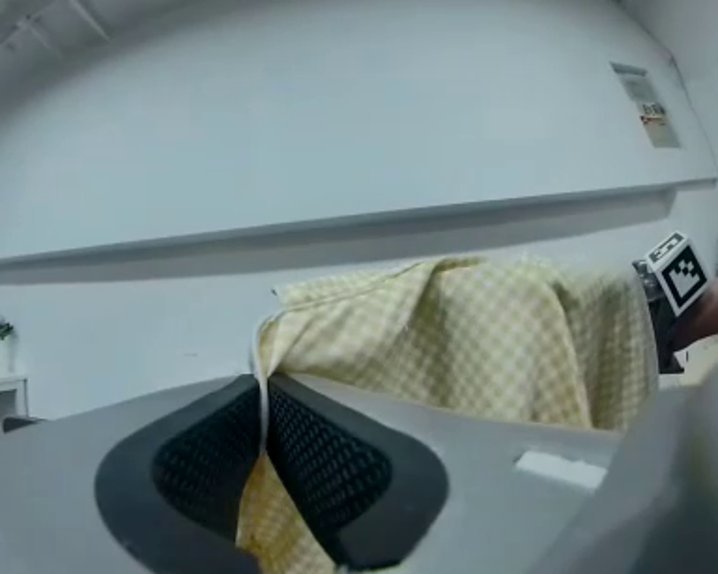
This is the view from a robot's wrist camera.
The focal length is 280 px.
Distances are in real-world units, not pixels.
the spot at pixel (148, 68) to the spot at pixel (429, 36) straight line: 59.6 inches
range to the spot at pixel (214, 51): 38.7 inches
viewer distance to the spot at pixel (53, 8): 19.7 inches
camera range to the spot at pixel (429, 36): 42.4 inches
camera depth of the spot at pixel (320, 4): 40.7 inches
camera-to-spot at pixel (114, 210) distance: 36.9 inches
